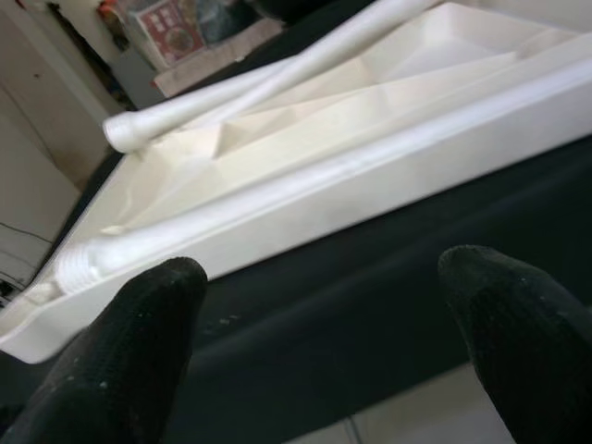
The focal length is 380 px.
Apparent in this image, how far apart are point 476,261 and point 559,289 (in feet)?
0.062

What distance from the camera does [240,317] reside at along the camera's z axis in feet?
0.636

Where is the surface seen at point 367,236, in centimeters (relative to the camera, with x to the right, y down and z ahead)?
(3.8, 0.8, 20.7)

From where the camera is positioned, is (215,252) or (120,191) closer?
(215,252)

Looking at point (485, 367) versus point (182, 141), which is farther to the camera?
point (182, 141)

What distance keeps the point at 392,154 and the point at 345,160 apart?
1.03 inches

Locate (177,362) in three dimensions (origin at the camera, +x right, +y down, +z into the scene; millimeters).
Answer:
(-25, 29, 78)

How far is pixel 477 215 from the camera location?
192 millimetres

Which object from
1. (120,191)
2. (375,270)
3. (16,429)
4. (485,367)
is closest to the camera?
(16,429)

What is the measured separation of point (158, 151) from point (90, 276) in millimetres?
233

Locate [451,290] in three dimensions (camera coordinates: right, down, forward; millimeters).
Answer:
(38, 17, 92)

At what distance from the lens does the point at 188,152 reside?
0.413 metres

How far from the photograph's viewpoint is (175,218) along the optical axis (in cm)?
22.0

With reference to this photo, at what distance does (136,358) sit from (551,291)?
0.074 meters

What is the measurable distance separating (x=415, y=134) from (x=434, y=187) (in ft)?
0.102

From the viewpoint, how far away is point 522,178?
198 millimetres

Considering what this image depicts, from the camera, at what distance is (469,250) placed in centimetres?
9.1

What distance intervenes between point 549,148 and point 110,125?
42.6 cm

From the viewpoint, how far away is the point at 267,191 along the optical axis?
0.704ft

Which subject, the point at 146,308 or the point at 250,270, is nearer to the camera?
the point at 146,308

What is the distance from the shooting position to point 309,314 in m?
0.185

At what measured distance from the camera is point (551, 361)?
0.060 metres

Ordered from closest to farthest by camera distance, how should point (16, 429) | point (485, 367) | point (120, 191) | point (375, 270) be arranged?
1. point (16, 429)
2. point (485, 367)
3. point (375, 270)
4. point (120, 191)
